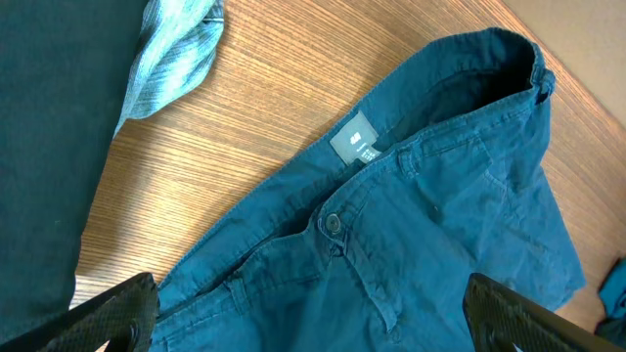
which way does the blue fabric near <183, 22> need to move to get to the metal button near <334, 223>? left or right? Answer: Right
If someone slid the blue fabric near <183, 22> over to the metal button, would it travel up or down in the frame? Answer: Down
